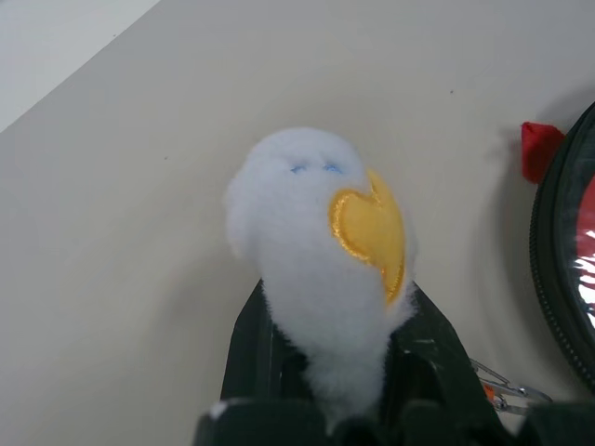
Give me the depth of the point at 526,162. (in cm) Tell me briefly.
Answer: Approximately 15.4 cm.
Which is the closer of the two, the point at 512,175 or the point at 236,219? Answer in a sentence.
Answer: The nearer one is the point at 236,219.
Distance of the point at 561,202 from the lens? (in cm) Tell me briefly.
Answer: Looks like 13.1 cm.
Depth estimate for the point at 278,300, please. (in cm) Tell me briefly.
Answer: 6.3 cm, roughly.
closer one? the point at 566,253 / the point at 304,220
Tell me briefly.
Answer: Should be the point at 304,220.
